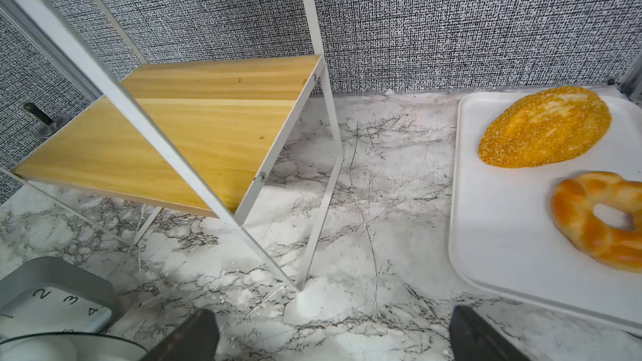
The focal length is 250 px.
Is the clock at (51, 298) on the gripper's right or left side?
Left

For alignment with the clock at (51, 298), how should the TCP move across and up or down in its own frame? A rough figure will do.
301 millimetres to the left; 131 millimetres down

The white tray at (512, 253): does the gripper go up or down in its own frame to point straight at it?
Down

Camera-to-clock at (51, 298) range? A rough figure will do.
262 millimetres

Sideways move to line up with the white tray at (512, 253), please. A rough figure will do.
196 millimetres to the right

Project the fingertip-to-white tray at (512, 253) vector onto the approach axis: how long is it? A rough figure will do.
151 millimetres

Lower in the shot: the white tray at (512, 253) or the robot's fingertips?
The robot's fingertips

